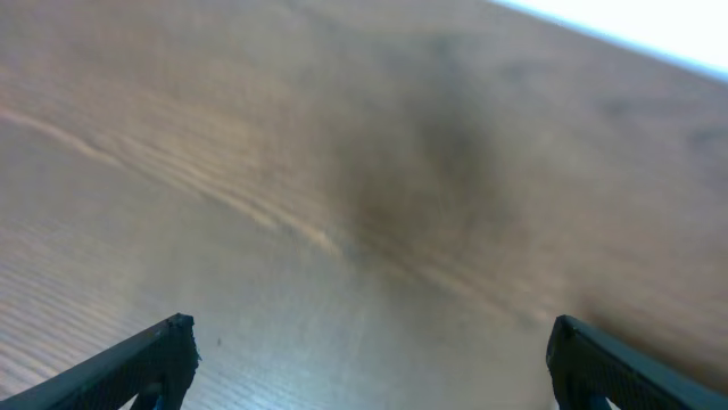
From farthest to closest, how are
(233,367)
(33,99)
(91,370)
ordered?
(33,99), (233,367), (91,370)

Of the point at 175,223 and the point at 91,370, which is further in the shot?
the point at 175,223

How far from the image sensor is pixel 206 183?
33.6 cm

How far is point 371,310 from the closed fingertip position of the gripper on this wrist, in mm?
221

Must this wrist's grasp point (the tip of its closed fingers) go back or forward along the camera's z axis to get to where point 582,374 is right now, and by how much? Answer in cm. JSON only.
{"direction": "back", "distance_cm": 2.0}

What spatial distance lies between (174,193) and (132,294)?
92 mm

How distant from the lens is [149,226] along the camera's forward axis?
32.1cm

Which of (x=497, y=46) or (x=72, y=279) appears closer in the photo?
(x=72, y=279)

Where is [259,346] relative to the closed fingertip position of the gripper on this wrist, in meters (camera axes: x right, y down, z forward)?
(-0.085, 0.080, 0.201)

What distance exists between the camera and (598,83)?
395mm

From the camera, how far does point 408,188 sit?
0.346 metres

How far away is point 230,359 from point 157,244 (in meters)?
0.117

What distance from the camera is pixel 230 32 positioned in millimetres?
390

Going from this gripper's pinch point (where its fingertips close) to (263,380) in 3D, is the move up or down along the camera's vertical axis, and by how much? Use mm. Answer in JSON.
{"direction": "down", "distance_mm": 104}

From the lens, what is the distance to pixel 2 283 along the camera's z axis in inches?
11.80

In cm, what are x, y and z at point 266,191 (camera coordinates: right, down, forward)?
(-9.1, -1.3, 33.7)

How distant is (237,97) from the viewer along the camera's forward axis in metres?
0.366

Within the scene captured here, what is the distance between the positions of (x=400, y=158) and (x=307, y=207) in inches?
3.93

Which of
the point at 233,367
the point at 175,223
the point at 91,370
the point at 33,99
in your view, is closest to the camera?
the point at 91,370

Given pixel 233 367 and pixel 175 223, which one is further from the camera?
pixel 175 223

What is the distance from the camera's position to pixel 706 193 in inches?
14.20

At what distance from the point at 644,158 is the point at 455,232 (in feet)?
0.706

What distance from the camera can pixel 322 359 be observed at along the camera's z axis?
0.296m

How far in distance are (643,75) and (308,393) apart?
1.533ft

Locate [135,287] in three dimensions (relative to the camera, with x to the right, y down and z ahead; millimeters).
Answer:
(-192, 68, 305)

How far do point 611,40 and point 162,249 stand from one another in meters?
0.516

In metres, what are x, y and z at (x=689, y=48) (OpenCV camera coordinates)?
(0.355, -0.173, 0.402)
